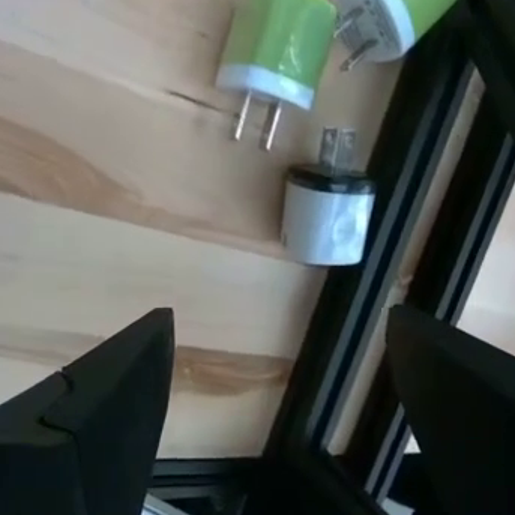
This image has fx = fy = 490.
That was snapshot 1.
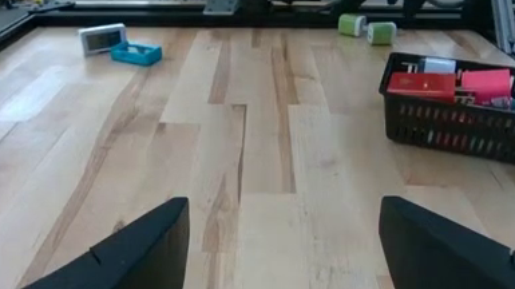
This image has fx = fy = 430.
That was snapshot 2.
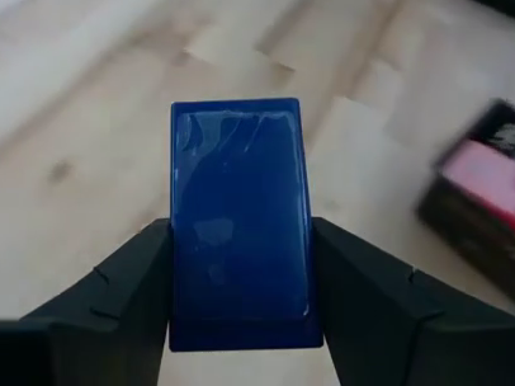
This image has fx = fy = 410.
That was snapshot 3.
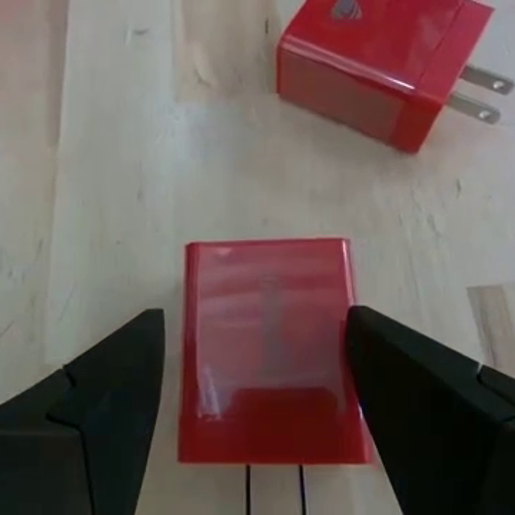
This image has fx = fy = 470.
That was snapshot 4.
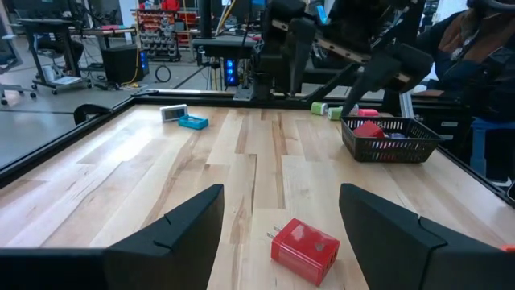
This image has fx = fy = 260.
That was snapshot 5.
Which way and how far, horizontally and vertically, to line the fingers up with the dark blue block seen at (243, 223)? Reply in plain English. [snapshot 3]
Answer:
0.2 cm to the left and 1.4 cm up to line up with the dark blue block seen at (243, 223).
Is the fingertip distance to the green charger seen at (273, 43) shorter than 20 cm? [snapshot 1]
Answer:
Yes
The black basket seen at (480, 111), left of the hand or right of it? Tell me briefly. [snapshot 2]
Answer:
I'm going with right.
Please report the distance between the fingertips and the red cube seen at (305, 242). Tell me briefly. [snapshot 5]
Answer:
roughly 16.6 cm
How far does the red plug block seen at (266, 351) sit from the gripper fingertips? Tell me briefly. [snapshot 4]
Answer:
1.3 cm, roughly.
